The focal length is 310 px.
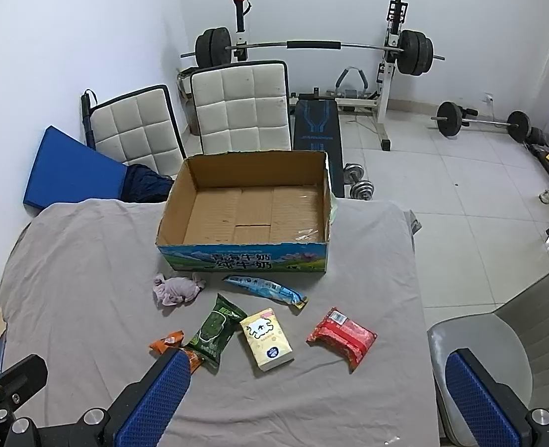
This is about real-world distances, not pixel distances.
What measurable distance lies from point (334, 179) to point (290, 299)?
3.806 ft

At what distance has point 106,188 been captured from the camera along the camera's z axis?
108.6cm

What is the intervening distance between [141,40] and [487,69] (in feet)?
8.044

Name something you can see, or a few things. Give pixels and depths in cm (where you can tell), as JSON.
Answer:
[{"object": "blue packet", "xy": [266, 291], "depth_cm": 57.4}, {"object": "yellow-white packet", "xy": [266, 338], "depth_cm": 48.1}, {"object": "grey-covered table", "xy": [87, 283], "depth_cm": 63.3}, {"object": "orange packet", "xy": [169, 341]}, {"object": "green packet", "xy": [216, 333], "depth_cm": 50.0}, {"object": "empty cardboard box", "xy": [248, 210], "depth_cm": 71.2}]

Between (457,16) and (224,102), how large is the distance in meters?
1.814

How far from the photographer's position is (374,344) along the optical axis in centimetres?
49.2

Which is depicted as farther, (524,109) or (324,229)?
(524,109)

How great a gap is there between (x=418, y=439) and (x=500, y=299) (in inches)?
47.98

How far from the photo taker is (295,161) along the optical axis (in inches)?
27.07

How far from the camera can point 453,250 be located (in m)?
1.403

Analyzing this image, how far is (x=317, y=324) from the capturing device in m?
0.529

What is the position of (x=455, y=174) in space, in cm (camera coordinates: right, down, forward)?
(119.1, -36.3, 177.6)

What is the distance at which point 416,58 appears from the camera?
4.991ft

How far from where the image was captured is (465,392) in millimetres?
81

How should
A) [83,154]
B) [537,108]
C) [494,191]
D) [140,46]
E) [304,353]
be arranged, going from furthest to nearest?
[537,108], [494,191], [140,46], [83,154], [304,353]

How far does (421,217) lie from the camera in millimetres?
1556

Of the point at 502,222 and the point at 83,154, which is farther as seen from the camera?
the point at 502,222

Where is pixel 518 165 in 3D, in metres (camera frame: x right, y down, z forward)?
(1.897, -0.539, 1.842)
